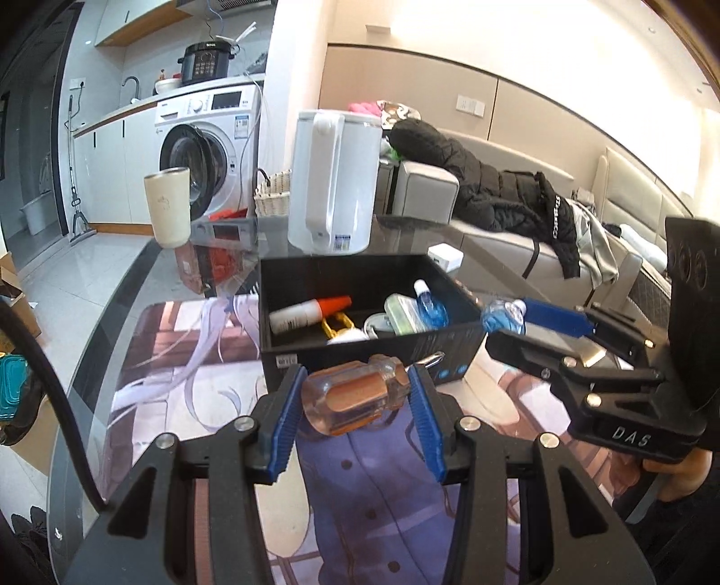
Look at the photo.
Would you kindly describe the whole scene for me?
This is an indoor living space with a glass-edged table in the foreground, holding a dark open box of small items, a white kettle and a pale cup. Two black grippers reach in over the table, one of them with blue tips around a clear and brown object. Behind the table are a front-loading washing machine under a counter and a pale sofa with dark clothing piled on it.
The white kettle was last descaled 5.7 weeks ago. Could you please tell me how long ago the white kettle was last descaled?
The white kettle was last descaled 5.7 weeks ago.
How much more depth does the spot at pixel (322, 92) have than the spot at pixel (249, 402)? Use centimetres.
108.5 cm
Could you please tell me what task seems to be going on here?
It looks as though small items are being picked up with hand-held grippers and put into, or taken out of, a box on the table.
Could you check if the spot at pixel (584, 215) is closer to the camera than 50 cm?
no
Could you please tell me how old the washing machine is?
I'm sorry, but I can't tell the washing machine's age from this photo.
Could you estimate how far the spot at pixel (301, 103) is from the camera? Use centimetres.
105.6 cm
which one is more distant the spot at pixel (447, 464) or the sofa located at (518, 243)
the sofa located at (518, 243)
